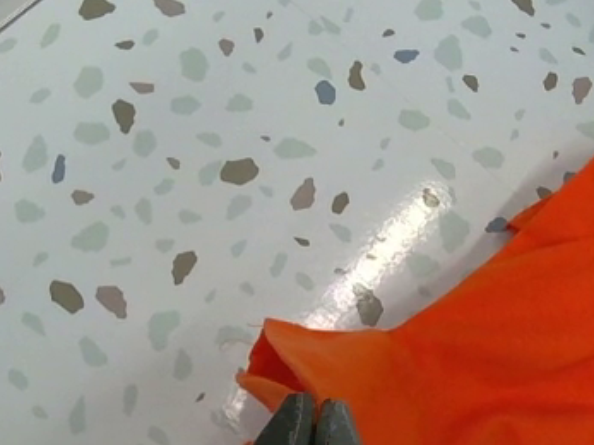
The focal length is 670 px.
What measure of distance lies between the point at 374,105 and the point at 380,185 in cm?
5.1

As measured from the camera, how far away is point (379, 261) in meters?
0.37

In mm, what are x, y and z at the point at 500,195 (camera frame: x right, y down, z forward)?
(120, -16, 388)

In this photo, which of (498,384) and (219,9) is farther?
(219,9)

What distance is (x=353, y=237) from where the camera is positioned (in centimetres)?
37.3

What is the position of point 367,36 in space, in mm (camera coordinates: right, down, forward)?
(43, -111, 416)

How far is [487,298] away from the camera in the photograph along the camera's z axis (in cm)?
32.9

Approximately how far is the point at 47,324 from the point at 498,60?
303 mm

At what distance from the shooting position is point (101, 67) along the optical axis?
0.39 meters

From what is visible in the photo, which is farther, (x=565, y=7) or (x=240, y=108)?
(x=565, y=7)

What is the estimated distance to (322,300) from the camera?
14.13 inches

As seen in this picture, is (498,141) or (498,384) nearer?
(498,384)

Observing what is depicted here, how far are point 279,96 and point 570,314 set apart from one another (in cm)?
20.3

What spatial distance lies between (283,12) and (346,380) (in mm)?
237

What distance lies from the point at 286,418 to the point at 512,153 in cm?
31.4

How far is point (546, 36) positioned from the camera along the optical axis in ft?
1.40

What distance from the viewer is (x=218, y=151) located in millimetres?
383

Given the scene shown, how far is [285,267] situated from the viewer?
14.31 inches

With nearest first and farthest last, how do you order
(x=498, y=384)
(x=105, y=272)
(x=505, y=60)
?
(x=498, y=384) < (x=105, y=272) < (x=505, y=60)

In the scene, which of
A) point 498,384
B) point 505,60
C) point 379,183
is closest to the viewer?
point 498,384

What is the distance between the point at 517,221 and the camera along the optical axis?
0.37m

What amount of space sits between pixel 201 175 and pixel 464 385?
181 millimetres

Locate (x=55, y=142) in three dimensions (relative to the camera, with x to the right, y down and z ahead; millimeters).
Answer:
(-129, -42, 377)
